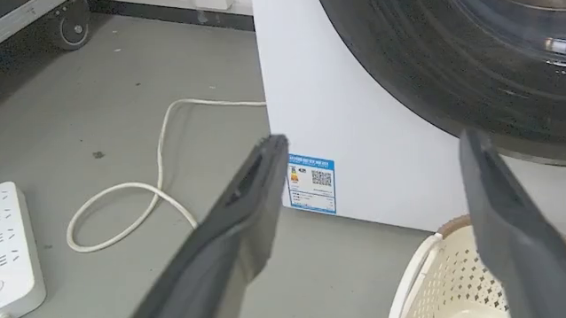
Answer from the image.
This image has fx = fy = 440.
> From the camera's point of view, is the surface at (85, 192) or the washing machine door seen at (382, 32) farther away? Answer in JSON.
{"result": "surface at (85, 192)"}
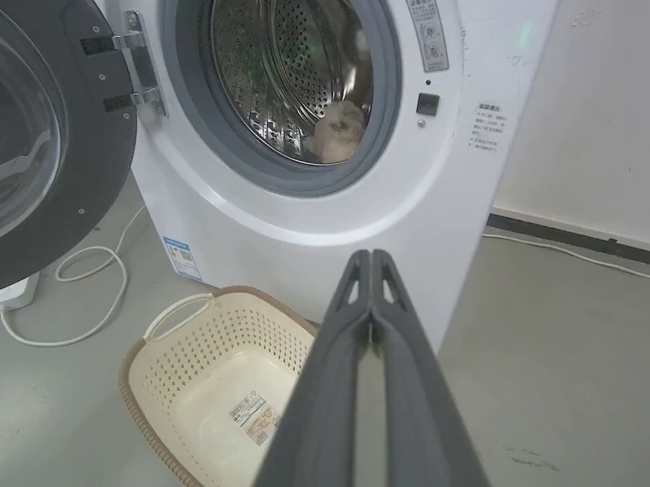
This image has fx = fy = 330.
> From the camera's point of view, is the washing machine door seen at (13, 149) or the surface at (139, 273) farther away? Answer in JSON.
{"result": "surface at (139, 273)"}
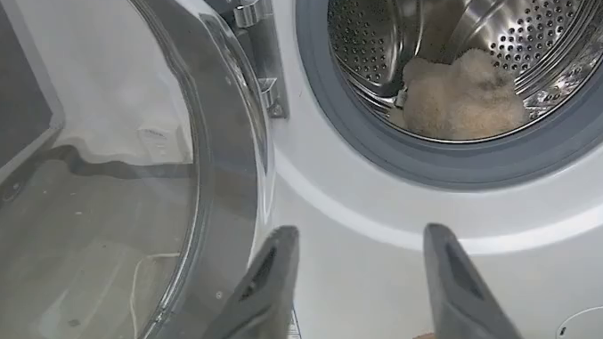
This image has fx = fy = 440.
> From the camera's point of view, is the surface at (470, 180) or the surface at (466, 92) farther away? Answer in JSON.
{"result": "surface at (466, 92)"}
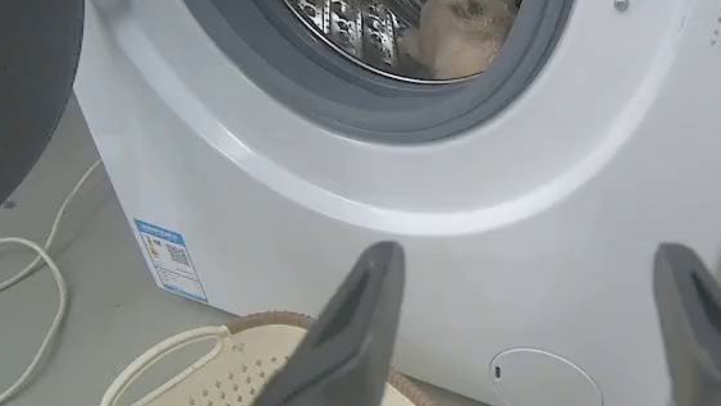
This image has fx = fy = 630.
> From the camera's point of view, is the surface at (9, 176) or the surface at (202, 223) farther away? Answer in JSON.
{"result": "surface at (202, 223)"}
